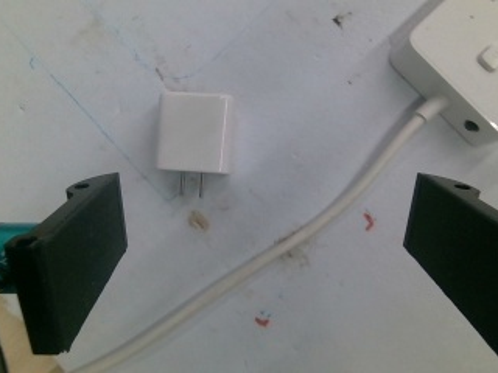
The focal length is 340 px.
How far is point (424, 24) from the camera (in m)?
0.194
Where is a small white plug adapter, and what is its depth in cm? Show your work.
Position in the image: (196, 135)
Edge pixels: (158, 142), (229, 146)
Size in pixels = √((229 - 158)² + (146 - 142)²) = 71 px
Actual size ≈ 4.4 cm
Distance = focal length × actual size / size in pixels = 340 × 4.4 / 71 = 21.1 cm
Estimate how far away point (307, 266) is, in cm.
22.2
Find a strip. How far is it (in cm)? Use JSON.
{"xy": [497, 70], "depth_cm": 19.0}
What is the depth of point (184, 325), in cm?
22.6
